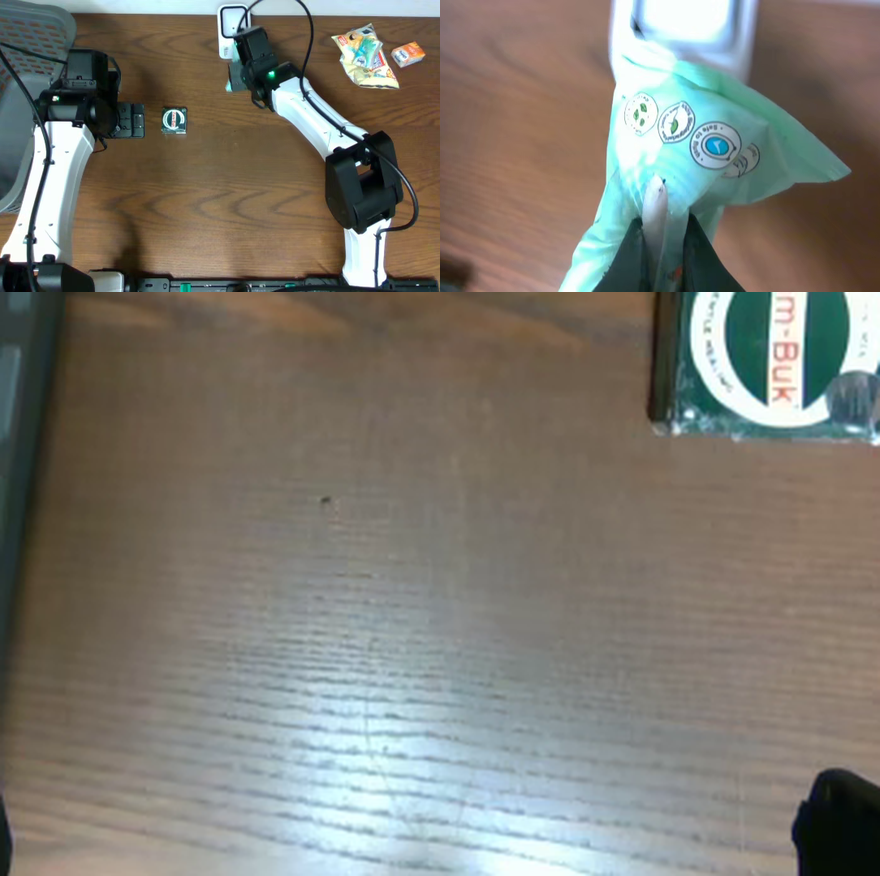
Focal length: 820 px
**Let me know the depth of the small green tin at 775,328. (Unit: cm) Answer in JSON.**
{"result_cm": 23.3}

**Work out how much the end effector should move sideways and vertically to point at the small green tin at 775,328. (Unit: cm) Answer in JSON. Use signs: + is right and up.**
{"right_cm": 10.9, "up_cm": 2.2}

